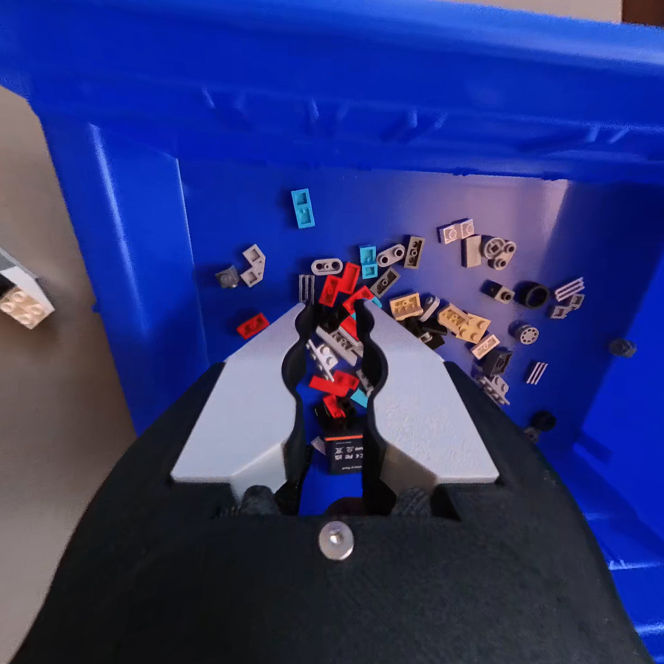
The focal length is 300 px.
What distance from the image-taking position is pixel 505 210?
15.3 centimetres

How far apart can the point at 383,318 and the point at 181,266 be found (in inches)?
3.77

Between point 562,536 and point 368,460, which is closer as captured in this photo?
point 562,536

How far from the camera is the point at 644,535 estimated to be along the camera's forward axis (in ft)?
0.576

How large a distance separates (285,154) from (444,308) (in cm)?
10.9

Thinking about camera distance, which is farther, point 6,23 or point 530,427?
point 530,427

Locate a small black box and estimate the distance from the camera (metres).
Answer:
[345,451], 0.192 metres

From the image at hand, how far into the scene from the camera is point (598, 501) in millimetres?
193

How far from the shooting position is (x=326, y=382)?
0.183 m

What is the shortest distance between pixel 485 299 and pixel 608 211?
75 millimetres

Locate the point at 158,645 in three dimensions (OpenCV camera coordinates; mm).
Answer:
(-23, 41, 40)

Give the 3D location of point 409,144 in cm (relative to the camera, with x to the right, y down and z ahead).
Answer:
(2.6, -6.1, 9.8)

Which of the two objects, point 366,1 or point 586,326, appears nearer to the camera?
point 366,1

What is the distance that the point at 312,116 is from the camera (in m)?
0.074

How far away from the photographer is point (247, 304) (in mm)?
163

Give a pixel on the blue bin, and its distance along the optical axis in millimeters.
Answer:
(367, 69), 54 millimeters

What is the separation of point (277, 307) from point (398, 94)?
117 mm

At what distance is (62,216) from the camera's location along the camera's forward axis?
14.1 cm

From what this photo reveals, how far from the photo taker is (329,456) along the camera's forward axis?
0.195m
